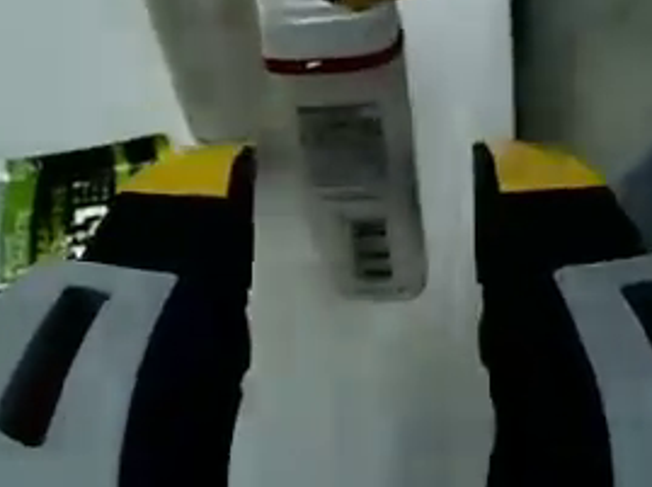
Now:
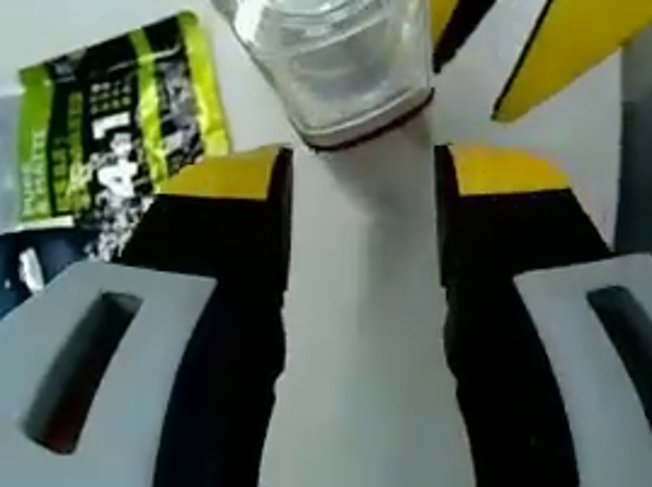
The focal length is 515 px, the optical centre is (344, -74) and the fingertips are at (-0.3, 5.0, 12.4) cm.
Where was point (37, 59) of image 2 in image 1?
[23, 153]
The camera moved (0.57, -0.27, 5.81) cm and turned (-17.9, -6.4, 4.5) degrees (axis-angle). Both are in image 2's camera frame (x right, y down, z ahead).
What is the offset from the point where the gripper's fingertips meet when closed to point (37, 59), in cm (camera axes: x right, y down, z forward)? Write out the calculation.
Match in image 1: (23, 153)
Lens distortion: too large to triangulate
Depth: about 20.2 cm
Right of the camera: about -14.3 cm
Down from the camera: about 6.1 cm
From the fingertips = (right, down, depth) - fingertips = (-14.3, 6.1, 20.2) - (-0.3, 5.0, 12.4) = (-14.0, 1.1, 7.8) cm
Between the fingers? no
